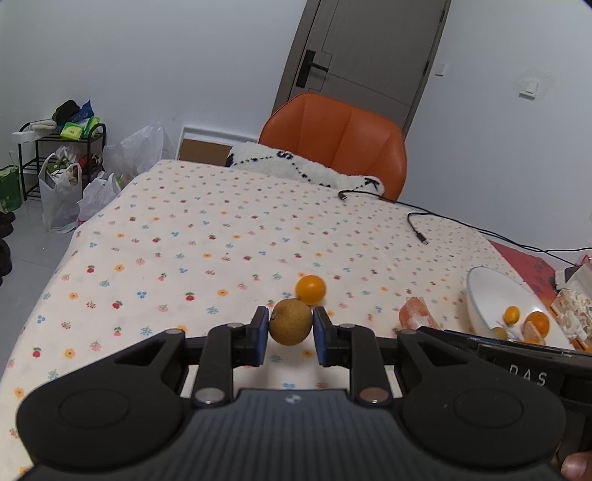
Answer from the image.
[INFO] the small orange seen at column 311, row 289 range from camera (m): 0.222
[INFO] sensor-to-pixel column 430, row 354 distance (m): 0.085
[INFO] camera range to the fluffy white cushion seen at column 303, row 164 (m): 0.815
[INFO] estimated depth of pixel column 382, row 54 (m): 1.390
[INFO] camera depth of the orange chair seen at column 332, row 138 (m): 0.894
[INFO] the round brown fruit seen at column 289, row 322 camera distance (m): 0.142
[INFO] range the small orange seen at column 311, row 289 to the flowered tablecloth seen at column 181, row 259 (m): 0.115
